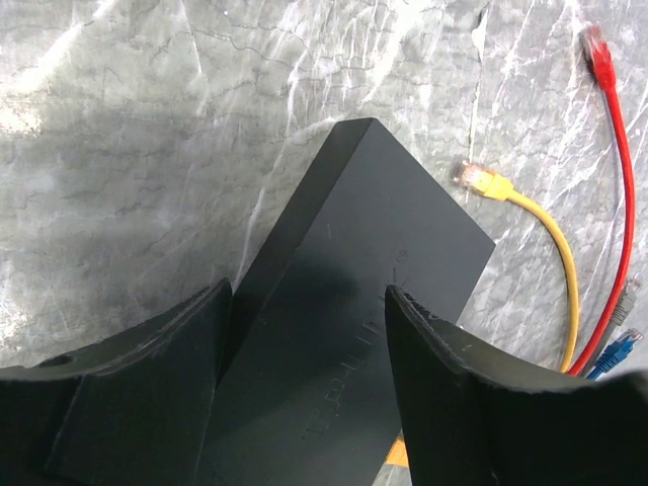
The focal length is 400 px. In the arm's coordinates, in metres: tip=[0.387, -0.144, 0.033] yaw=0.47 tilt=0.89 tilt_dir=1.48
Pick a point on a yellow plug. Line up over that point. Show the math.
Yellow plug: pixel (476, 177)
Spot straight below the gripper: (306, 292)
Error right in the picture ≈ 0.119 m
Error up in the picture ≈ 0.044 m
Picture right, in the arm's axes = (cos(yaw), sin(yaw)) = (cos(0.47), sin(0.47)) = (0.892, 0.453)
Picture up, in the arm's axes = (-sin(yaw), cos(yaw)) = (-0.453, 0.892)
Move = error right · picture right + error up · picture up = 0.119 · (0.892, 0.453) + 0.044 · (-0.453, 0.892) = (0.086, 0.093) m
New position = tip + move = (0.387, -0.144) + (0.086, 0.093) = (0.473, -0.051) m
Distance to move = √(0.086² + 0.093²) = 0.127 m
Already lined up (within 0.02 m)? 0.127 ≥ 0.02, so no
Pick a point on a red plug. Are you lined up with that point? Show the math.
Red plug: pixel (594, 45)
Spot straight below the gripper: (306, 292)
Error right in the picture ≈ 0.225 m
Error up in the picture ≈ 0.130 m
Picture right, in the arm's axes = (cos(yaw), sin(yaw)) = (cos(0.47), sin(0.47)) = (0.892, 0.453)
Picture up, in the arm's axes = (-sin(yaw), cos(yaw)) = (-0.453, 0.892)
Move = error right · picture right + error up · picture up = 0.225 · (0.892, 0.453) + 0.130 · (-0.453, 0.892) = (0.142, 0.218) m
New position = tip + move = (0.387, -0.144) + (0.142, 0.218) = (0.529, 0.074) m
Distance to move = √(0.142² + 0.218²) = 0.260 m
Lined up (within 0.02 m)? 0.260 ≥ 0.02, so no
